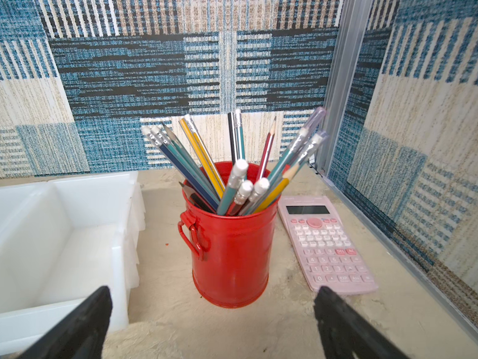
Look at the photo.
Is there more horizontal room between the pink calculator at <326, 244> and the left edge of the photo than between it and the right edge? Yes.
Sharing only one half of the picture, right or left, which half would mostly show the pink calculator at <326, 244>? Right.
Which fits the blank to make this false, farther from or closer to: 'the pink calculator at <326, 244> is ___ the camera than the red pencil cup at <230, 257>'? Closer to.
